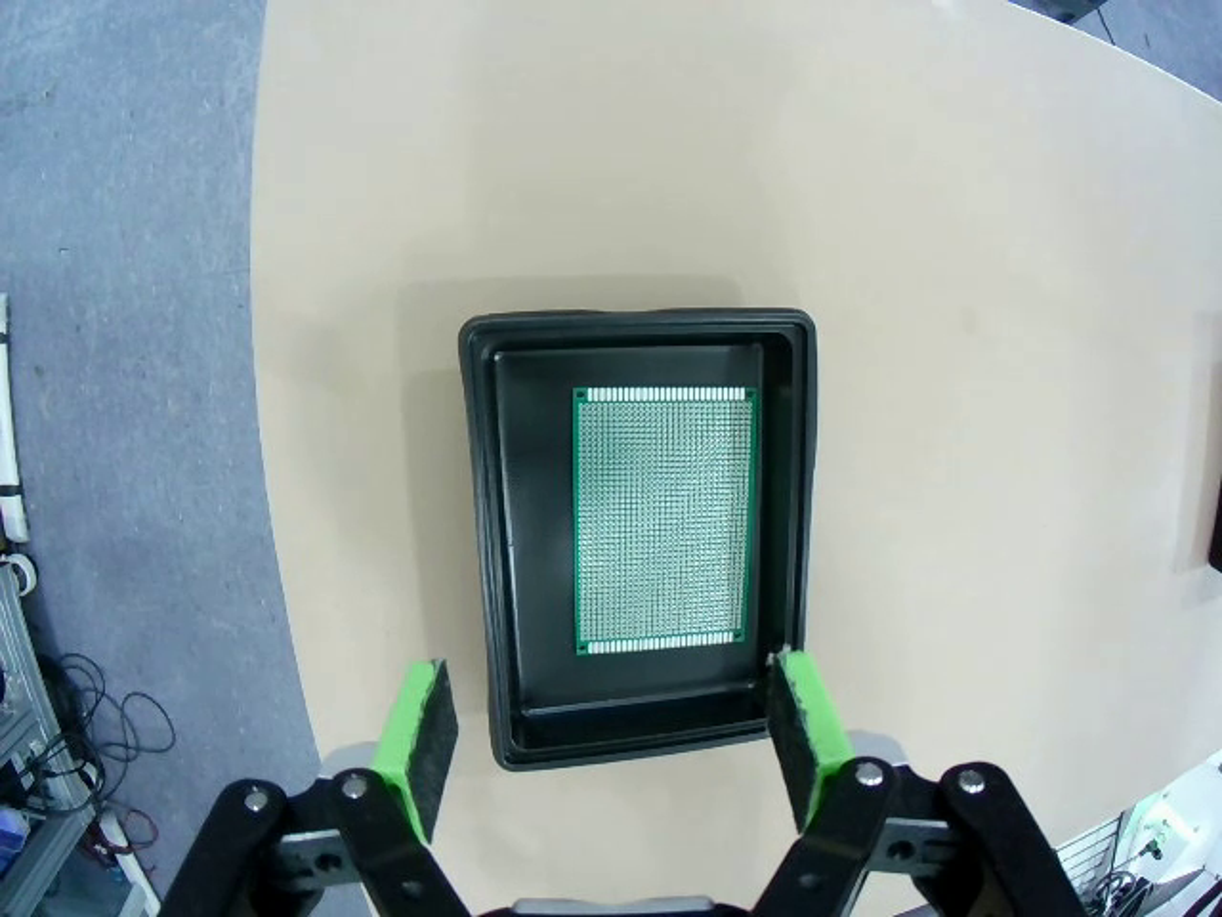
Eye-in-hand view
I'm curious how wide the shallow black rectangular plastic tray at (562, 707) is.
About 13.4 cm, judging by the image.
